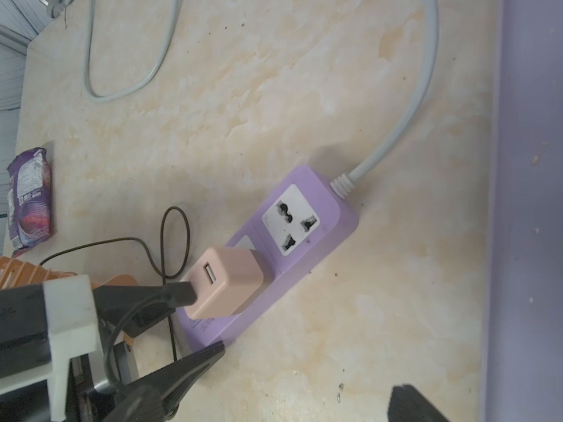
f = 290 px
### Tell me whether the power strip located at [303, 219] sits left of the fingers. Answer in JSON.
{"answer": false}

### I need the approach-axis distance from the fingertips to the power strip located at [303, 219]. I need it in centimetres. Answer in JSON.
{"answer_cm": 10.2}

